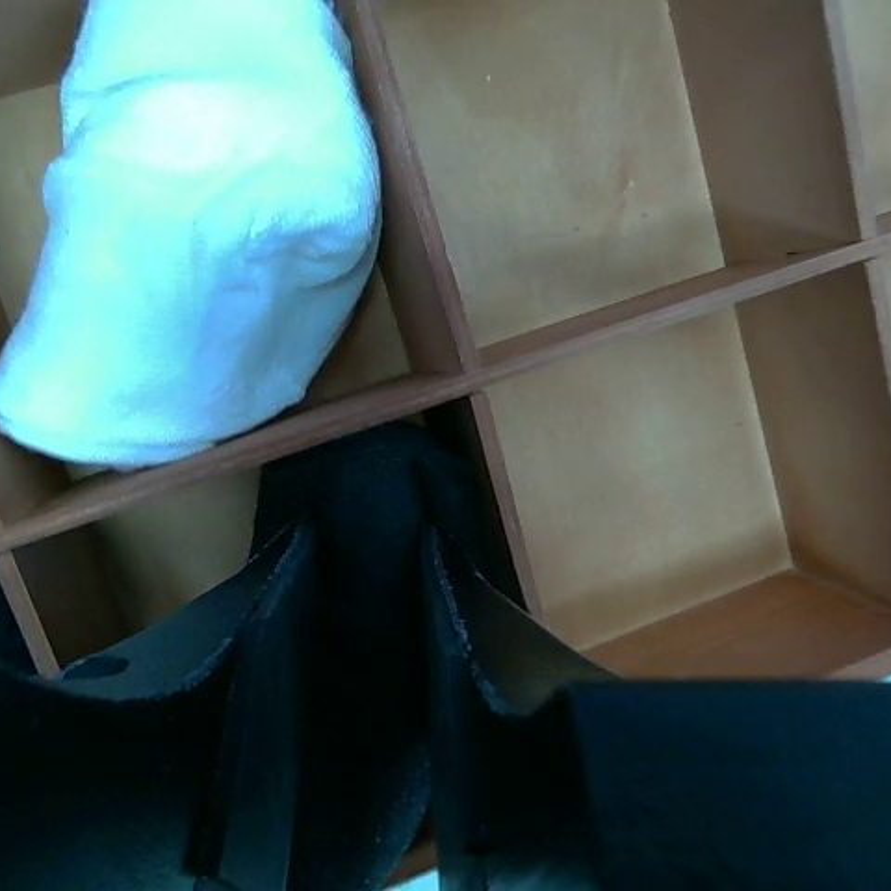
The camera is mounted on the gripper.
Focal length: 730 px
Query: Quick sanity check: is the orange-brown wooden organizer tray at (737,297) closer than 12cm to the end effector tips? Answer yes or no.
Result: yes
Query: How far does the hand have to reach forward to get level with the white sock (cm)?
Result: Around 2.5cm forward.
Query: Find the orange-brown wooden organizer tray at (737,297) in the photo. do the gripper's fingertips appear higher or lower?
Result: The gripper's fingertips are lower in the photo.
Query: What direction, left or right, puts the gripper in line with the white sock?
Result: Hmm, left.
